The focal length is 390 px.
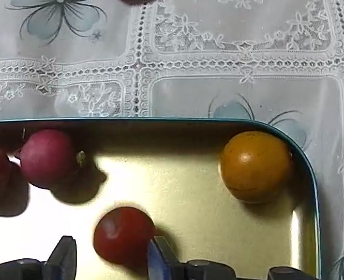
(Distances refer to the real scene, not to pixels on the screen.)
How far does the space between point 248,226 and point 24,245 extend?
0.438 ft

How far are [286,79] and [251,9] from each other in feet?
0.179

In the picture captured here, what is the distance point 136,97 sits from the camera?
0.770 ft

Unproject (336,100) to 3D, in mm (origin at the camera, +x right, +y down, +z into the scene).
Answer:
(98, -23, 213)

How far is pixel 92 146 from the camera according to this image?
227 mm

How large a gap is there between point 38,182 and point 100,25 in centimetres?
12.1

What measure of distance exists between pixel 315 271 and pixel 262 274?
35 mm

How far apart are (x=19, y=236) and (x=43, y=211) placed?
23 millimetres

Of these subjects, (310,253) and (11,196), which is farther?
(11,196)

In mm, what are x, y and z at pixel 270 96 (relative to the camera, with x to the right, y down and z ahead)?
(59, -25, 224)

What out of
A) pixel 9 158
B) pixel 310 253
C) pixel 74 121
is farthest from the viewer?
pixel 9 158

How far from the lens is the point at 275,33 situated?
234 mm

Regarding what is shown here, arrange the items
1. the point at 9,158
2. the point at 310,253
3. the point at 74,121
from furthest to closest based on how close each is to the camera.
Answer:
the point at 9,158 → the point at 74,121 → the point at 310,253

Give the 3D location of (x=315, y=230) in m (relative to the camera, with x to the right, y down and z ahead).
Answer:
(0.071, 0.043, 0.176)

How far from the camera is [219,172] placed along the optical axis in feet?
0.719

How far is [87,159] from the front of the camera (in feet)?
0.754

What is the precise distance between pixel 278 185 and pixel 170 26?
0.408 ft

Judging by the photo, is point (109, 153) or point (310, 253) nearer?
point (310, 253)

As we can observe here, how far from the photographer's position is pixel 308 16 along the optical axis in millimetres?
233

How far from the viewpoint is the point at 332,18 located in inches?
9.01

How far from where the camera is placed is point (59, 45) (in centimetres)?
26.2

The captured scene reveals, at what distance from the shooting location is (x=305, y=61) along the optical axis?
0.738 ft

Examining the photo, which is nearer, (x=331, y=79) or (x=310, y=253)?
(x=310, y=253)
